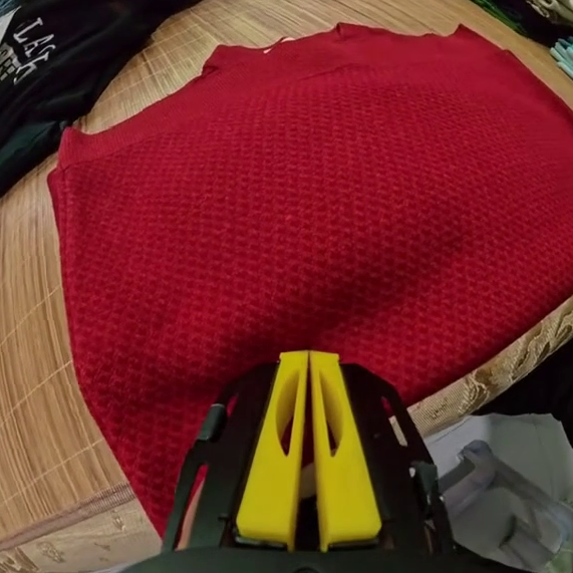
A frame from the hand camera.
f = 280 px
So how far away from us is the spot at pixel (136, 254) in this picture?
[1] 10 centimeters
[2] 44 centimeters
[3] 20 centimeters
[3] 20 centimeters
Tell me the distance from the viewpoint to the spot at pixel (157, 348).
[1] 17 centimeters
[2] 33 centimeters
[1] 17 centimeters
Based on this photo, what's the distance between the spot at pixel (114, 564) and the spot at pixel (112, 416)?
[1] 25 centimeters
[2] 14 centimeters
[1] 25 centimeters
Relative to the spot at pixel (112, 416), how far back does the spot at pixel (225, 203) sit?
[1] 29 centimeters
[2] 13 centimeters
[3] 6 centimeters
[3] 6 centimeters
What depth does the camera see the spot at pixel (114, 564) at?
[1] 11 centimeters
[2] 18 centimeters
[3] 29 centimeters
[2] 18 centimeters
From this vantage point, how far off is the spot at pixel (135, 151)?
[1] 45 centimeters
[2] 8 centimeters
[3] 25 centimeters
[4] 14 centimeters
[3] 25 centimeters
